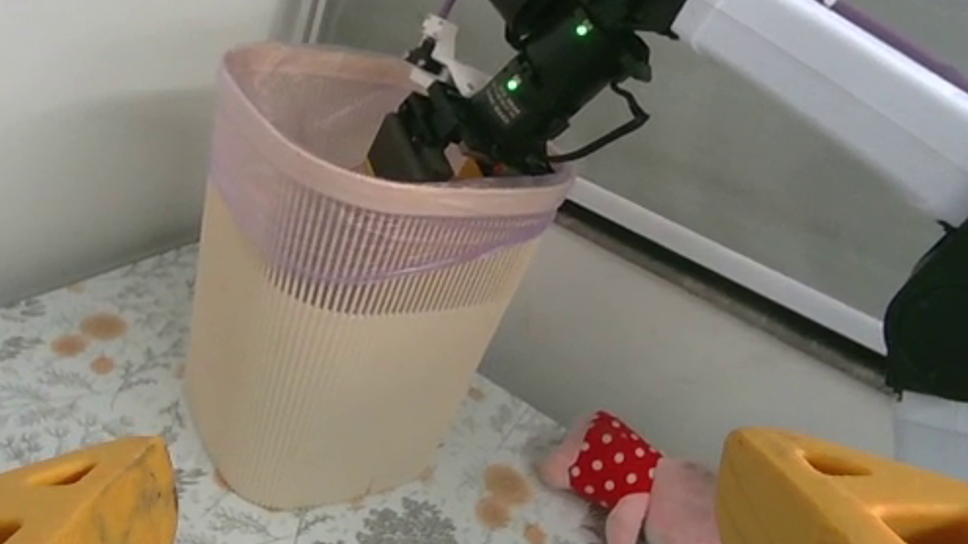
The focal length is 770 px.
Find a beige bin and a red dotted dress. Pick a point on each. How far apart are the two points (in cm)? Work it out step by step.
Beige bin: pixel (352, 292), depth ≈ 49.7 cm
Red dotted dress: pixel (615, 468), depth ≈ 66.8 cm
Gap across the image ≈ 27.6 cm
Depth gap = 66.8 - 49.7 = 17.1 cm
Distance = sqrt(gap across the image^2 + depth gap^2) = sqrt(27.6^2 + 17.1^2) = 32.5 cm
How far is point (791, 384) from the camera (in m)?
0.796
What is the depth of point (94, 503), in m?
0.075
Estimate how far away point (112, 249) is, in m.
0.870
